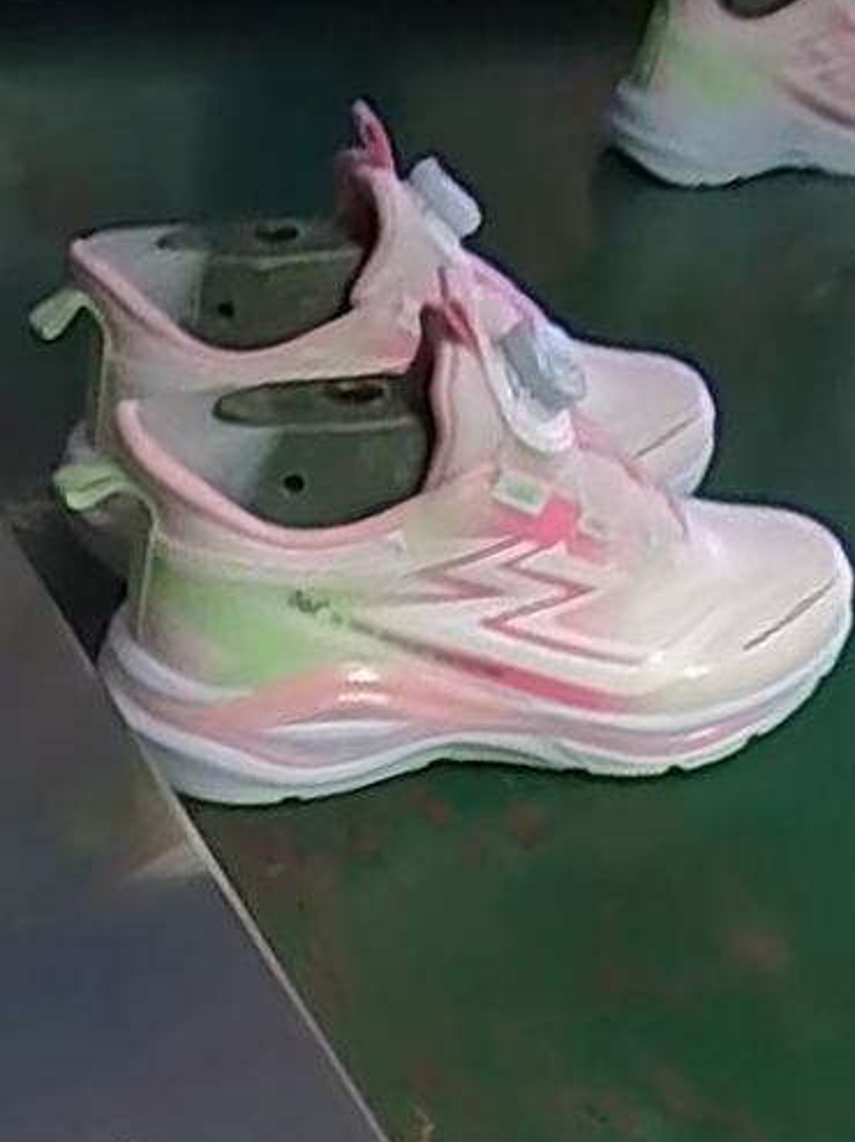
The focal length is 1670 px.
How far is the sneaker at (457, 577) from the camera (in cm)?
50.2
